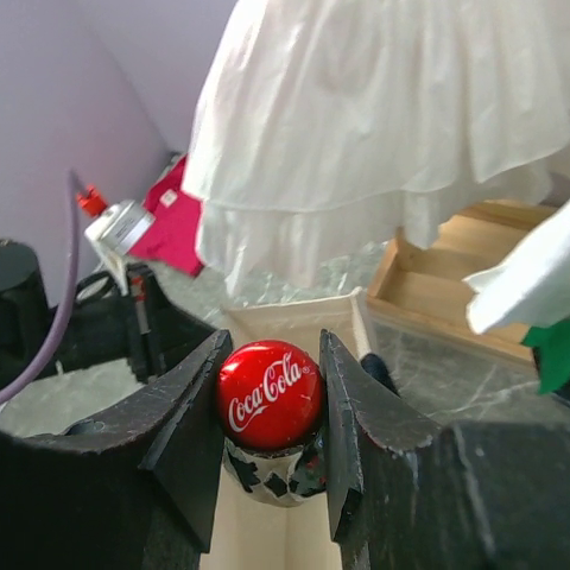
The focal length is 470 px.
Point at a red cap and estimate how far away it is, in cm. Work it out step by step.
Pixel: (287, 398)
Edges: (217, 396), (323, 396)
Apparent size = 323 - 217 = 106 px
True size ≈ 2.1 cm
Distance = focal length * true size / apparent size = 470 * 2.1 / 106 = 9.3 cm
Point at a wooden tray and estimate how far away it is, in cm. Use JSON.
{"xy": [419, 293], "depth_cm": 70.2}
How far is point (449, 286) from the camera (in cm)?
69.5
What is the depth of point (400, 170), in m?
0.468
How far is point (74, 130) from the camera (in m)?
0.846
